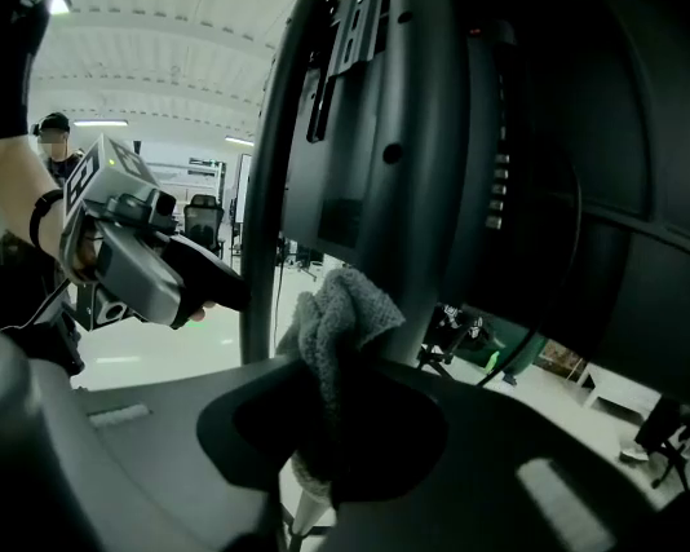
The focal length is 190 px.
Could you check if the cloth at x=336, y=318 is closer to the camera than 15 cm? Yes.
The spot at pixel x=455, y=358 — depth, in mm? 1679
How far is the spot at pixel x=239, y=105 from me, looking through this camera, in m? 2.321
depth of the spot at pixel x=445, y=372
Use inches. 51.4
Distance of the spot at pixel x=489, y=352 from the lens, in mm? 1518
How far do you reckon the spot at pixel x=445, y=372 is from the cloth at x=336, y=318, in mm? 1574
